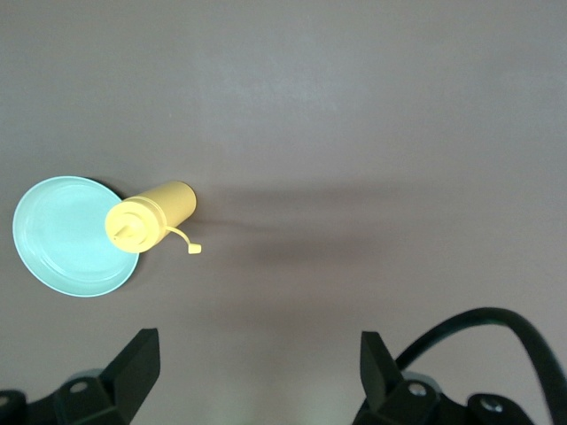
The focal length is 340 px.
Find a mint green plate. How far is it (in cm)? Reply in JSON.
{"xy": [64, 245], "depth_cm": 55.9}
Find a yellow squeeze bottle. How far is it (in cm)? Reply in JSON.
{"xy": [136, 223], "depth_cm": 37.8}
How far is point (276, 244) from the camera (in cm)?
55.9
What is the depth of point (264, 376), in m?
0.618
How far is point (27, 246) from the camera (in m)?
0.545
